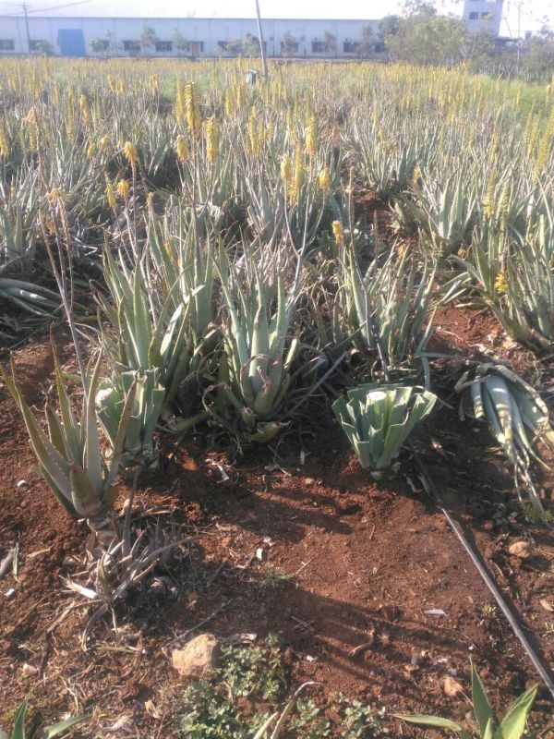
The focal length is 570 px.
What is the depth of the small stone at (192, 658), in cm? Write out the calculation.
Edges: (170, 655), (216, 655)
Actual size ≈ 13.4 cm
Apparent size = 216 − 170 = 46 px
Depth = focal length × actual size ÷ apparent size = 570 × 13.4 ÷ 46 = 166.0 cm
